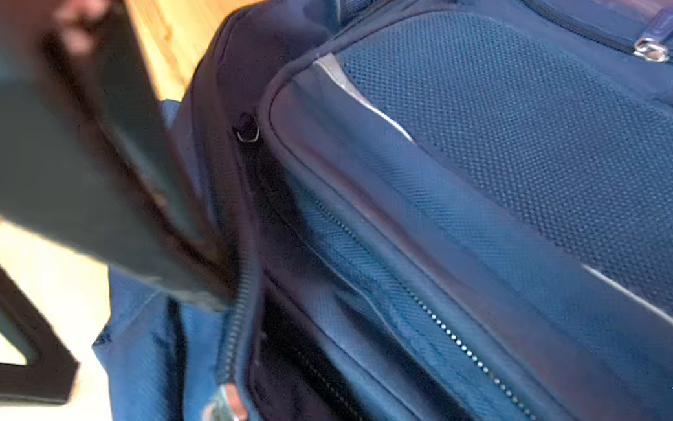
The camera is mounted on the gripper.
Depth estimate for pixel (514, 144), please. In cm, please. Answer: 19.7 cm
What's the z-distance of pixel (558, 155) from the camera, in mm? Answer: 199 mm
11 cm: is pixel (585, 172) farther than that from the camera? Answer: yes
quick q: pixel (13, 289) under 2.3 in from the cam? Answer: no
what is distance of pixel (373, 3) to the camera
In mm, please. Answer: 307 mm
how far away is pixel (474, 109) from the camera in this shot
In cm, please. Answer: 20.4 cm
